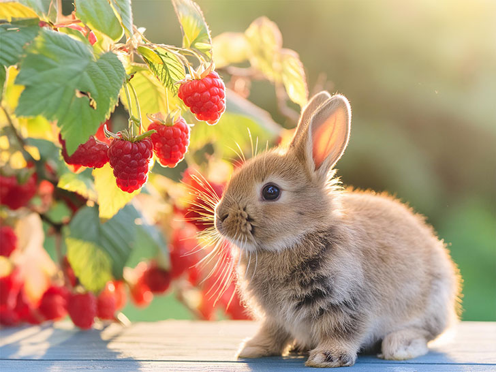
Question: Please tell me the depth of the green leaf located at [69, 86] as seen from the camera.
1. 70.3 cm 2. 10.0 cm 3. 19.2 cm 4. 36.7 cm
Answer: 4. 36.7 cm

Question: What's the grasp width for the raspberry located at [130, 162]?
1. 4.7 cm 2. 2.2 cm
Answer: 2. 2.2 cm

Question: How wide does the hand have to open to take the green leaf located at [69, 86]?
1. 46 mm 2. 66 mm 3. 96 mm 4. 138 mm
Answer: 1. 46 mm

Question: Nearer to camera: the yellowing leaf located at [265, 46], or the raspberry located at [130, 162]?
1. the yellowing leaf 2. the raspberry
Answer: 2. the raspberry

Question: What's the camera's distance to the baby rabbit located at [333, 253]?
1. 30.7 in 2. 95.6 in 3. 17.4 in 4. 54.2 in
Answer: 3. 17.4 in

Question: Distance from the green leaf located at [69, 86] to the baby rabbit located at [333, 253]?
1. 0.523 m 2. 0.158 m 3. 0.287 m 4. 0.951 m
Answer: 2. 0.158 m

